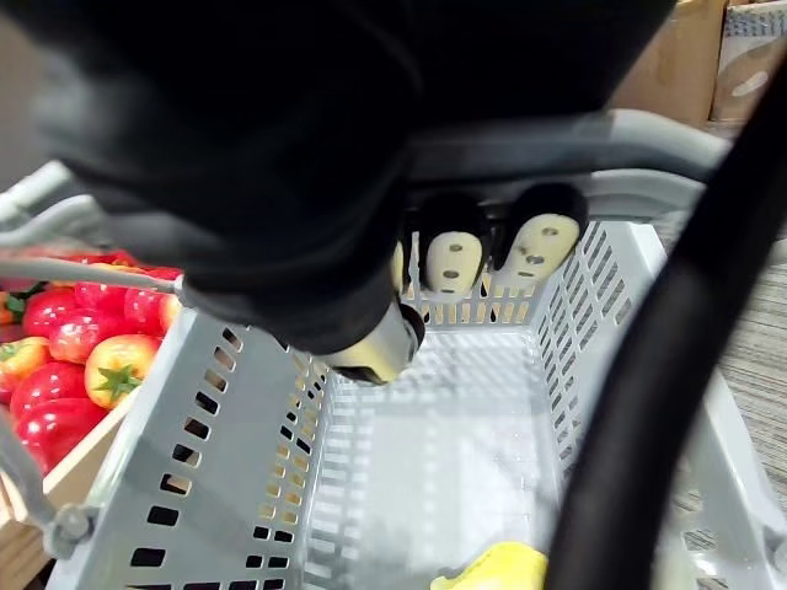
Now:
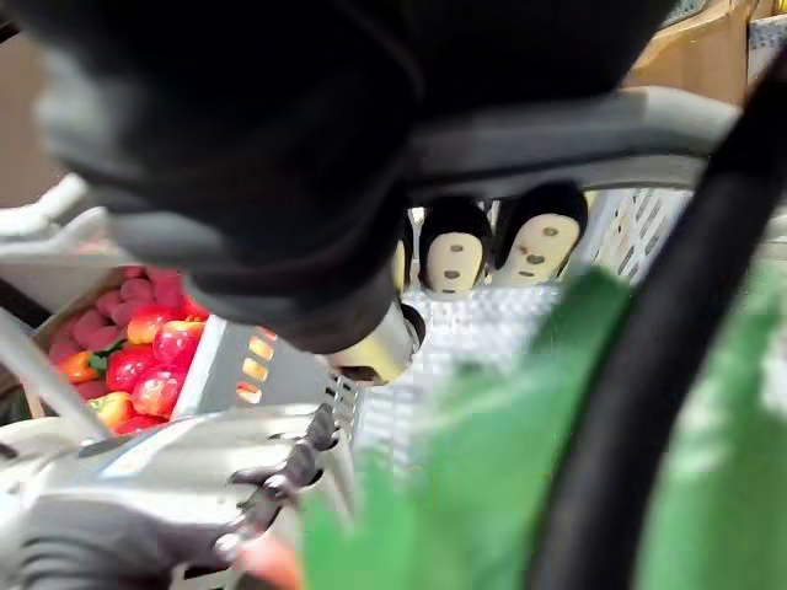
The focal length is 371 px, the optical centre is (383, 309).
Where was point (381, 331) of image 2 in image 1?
on the gripper
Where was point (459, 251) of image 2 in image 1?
on the gripper
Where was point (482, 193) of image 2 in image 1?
on the gripper
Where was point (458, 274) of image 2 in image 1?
on the gripper
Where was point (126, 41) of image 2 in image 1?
on the gripper
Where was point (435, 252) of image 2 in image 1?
on the gripper
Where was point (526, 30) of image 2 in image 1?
on the gripper
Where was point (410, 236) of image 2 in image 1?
on the gripper
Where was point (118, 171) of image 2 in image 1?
on the gripper
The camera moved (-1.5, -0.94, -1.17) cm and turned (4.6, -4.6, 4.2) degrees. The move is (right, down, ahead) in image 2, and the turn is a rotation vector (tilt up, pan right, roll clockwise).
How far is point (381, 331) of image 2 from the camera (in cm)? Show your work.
Match in image 1: it moves with the camera, so can't triangulate
Depth ≈ 8.9 cm
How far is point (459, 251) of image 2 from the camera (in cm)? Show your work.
Match in image 1: it moves with the camera, so can't triangulate
Depth ≈ 9.4 cm
